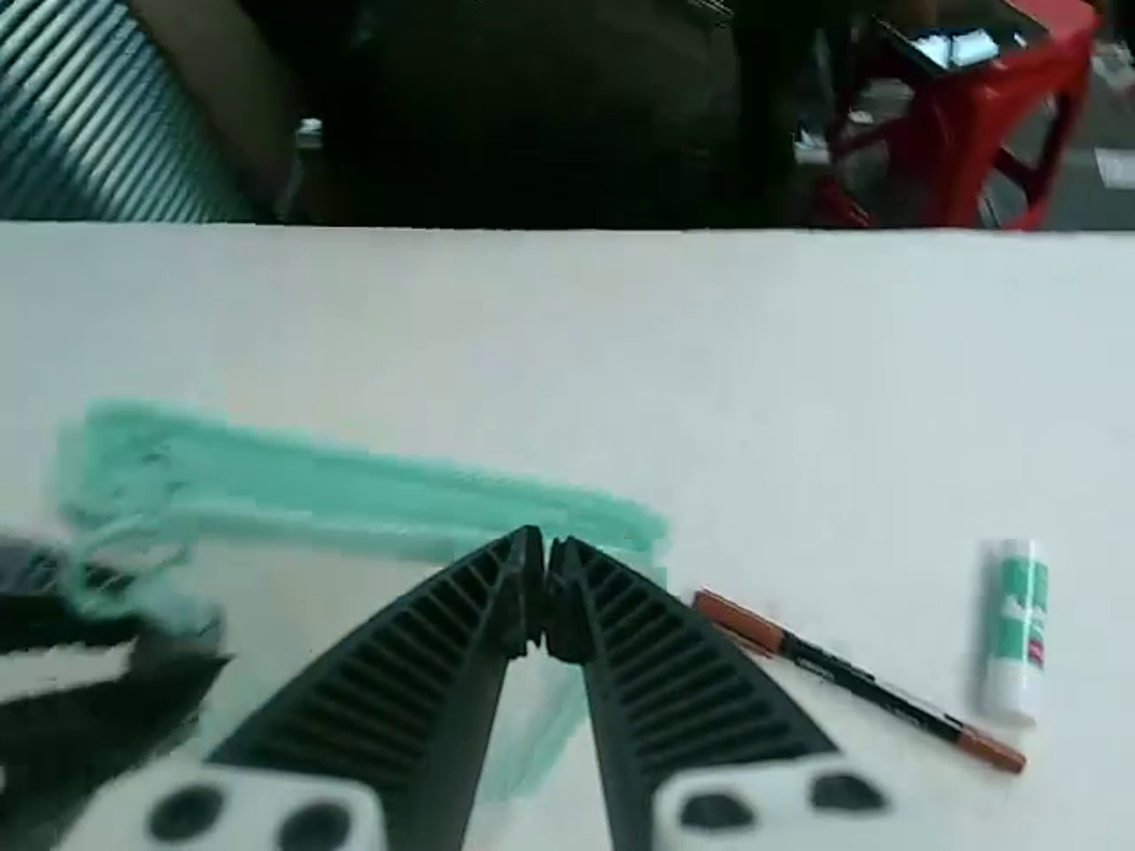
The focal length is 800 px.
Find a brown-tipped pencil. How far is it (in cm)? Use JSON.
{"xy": [754, 630], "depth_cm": 33.4}
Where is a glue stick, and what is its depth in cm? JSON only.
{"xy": [1015, 669], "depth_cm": 32.3}
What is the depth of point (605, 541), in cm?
37.2
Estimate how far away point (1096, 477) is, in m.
0.380
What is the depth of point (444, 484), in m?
0.393
